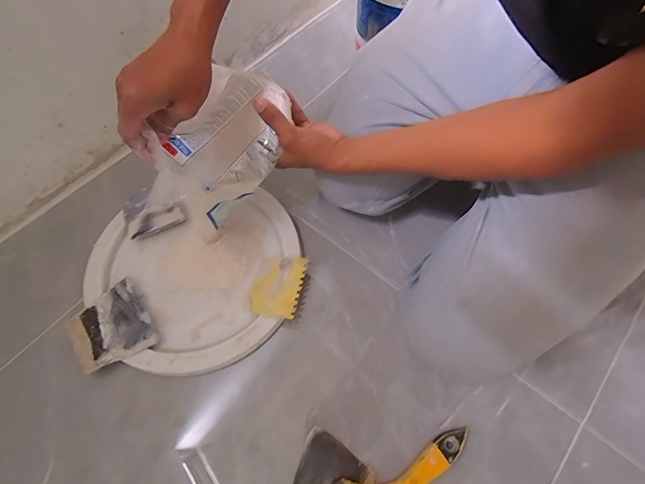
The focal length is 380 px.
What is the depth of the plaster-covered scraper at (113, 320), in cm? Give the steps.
Opposite edges: (72, 342), (147, 308)
Physical span: about 10.9 cm
Apparent span = sqrt((147 - 72)^2 + (342 - 308)^2) = 82 px
Depth = focal length * physical span / apparent span = 380 * 10.9 / 82 = 50.5 cm
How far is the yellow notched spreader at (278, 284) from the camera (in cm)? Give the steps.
Opposite edges: (280, 257), (280, 318)
Physical span: about 8.2 cm
Apparent span = 318 - 257 = 61 px
Depth = focal length * physical span / apparent span = 380 * 8.2 / 61 = 51.1 cm
